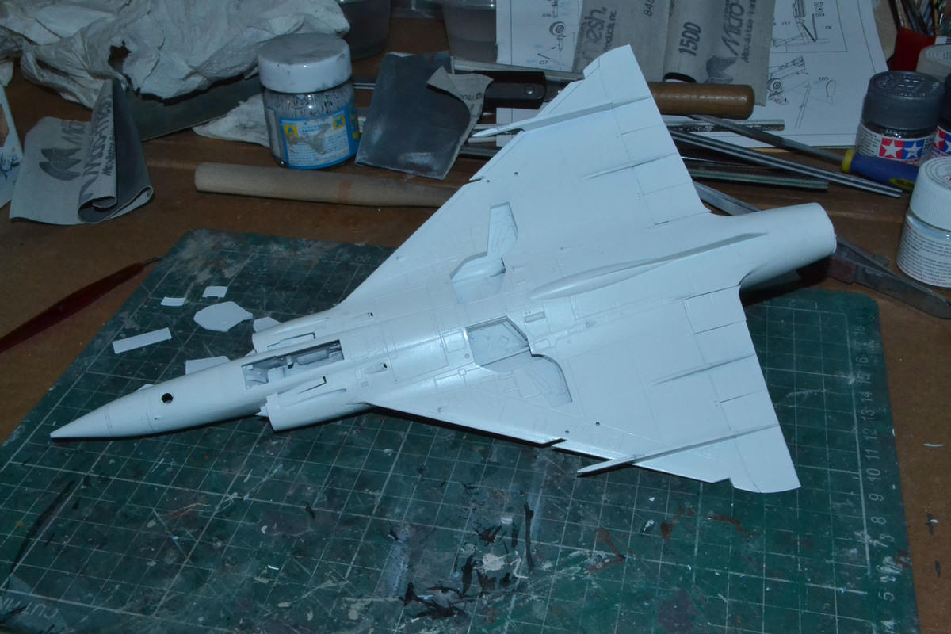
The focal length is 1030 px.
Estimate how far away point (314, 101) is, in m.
0.51
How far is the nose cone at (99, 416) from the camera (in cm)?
35.3
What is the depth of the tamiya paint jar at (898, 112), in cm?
50.6
